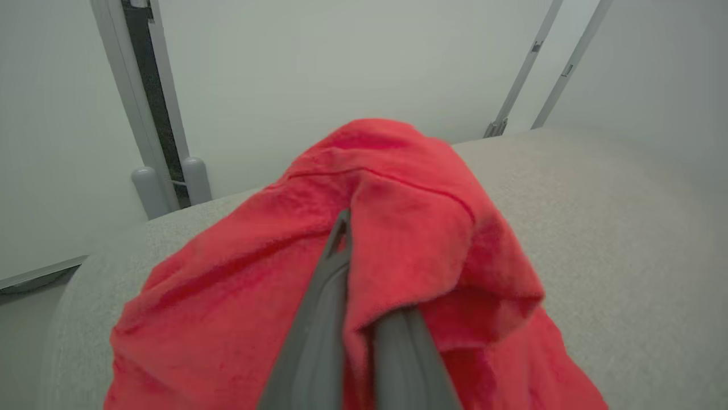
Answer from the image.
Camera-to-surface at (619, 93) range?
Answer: Somewhere near 0.738 meters.
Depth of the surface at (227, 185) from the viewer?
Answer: Around 0.610 meters.
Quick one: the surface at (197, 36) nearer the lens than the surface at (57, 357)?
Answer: Nope
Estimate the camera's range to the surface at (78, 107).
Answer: I'd say 0.380 meters.
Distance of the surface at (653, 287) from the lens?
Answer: I'd estimate 0.264 meters.
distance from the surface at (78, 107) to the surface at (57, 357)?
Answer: It's about 0.376 meters.
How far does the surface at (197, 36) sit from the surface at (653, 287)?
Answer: About 0.658 meters apart.
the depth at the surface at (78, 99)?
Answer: About 0.374 meters.
